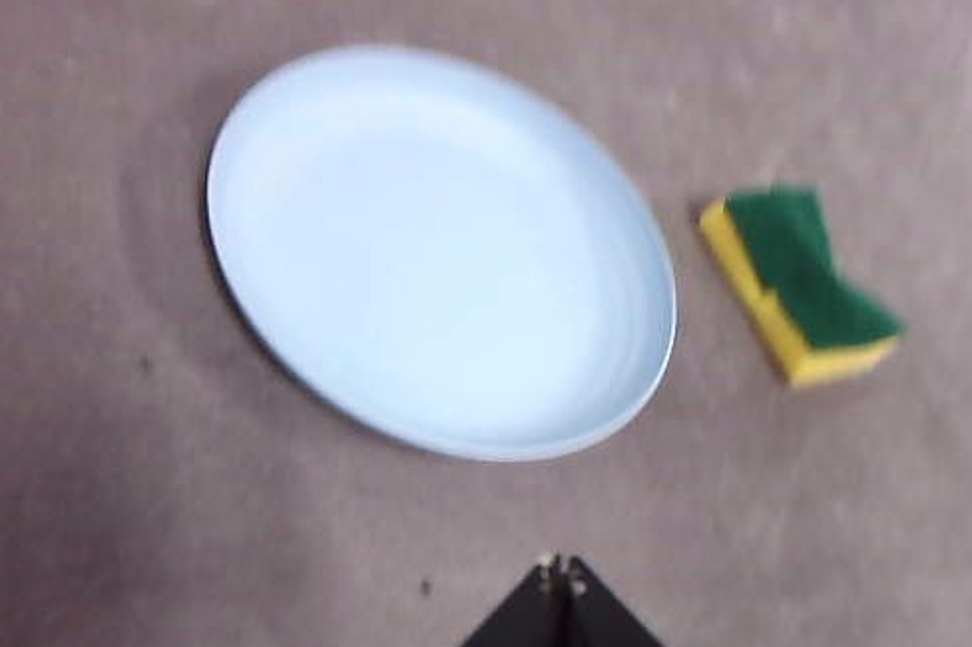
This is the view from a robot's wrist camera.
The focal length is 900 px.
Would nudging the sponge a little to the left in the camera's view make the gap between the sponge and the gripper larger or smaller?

Smaller

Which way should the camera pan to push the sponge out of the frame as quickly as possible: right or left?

Left

